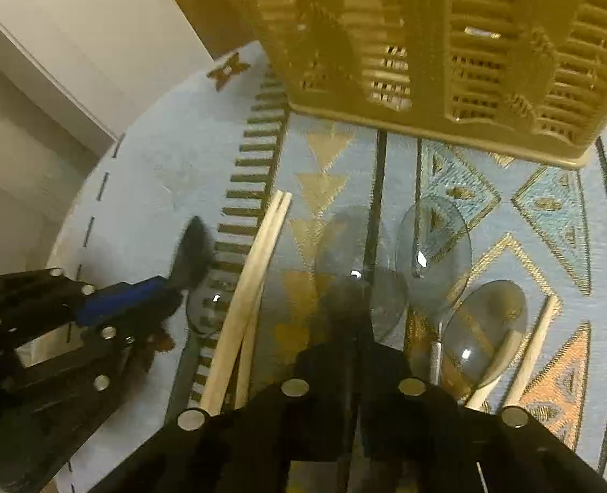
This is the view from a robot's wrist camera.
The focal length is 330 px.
<question>Give the depth of point x=525, y=116 relative to the camera.
1) 11.6 centimetres
2) 55.2 centimetres
3) 25.3 centimetres</question>
<answer>1) 11.6 centimetres</answer>
<question>Give the depth of point x=401, y=110 relative to the camera.
1) 32.4 centimetres
2) 7.2 centimetres
3) 68.7 centimetres
4) 15.3 centimetres</question>
<answer>4) 15.3 centimetres</answer>
<question>Give the depth of point x=353, y=276 relative to the camera.
1) 15.6 centimetres
2) 8.4 centimetres
3) 4.5 centimetres
4) 2.4 centimetres</question>
<answer>1) 15.6 centimetres</answer>
